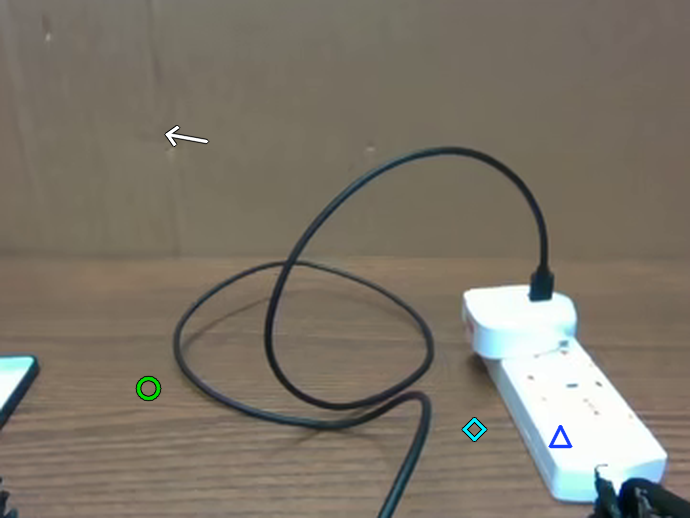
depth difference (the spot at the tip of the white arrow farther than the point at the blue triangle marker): 0.243 m.
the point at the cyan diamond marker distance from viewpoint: 0.389 m.
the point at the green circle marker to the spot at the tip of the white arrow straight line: 0.269 m.
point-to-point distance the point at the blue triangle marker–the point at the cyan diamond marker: 0.057 m.
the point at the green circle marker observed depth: 0.425 m.
